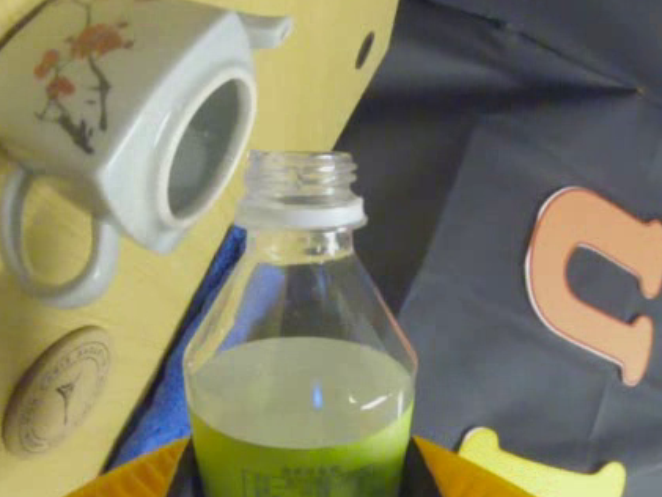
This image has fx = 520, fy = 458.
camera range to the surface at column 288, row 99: 45.1 cm
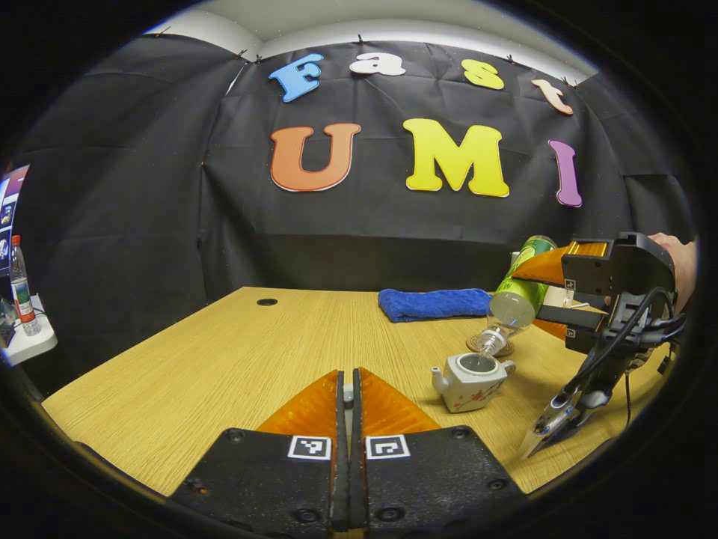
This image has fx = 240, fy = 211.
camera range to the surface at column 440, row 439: 6.3 cm
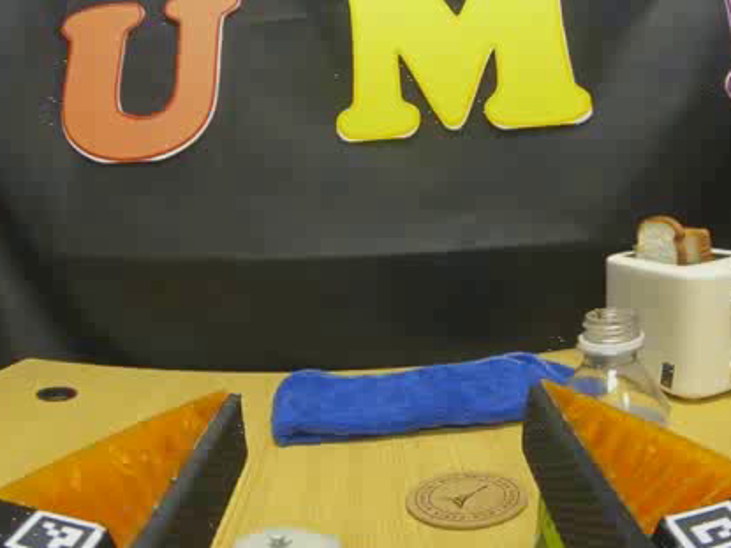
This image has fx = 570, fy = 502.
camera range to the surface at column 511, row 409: 52.8 cm
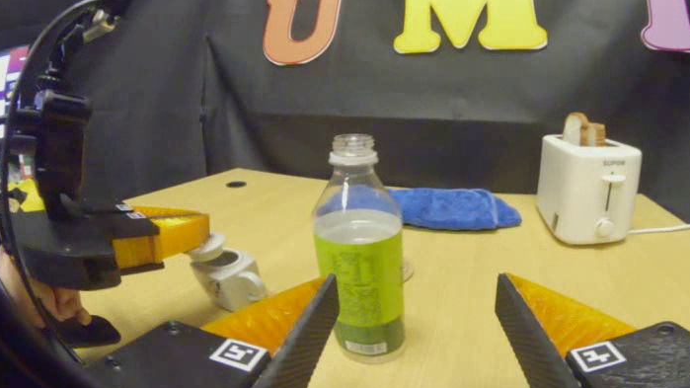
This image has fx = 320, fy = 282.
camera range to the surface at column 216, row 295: 30.1 cm
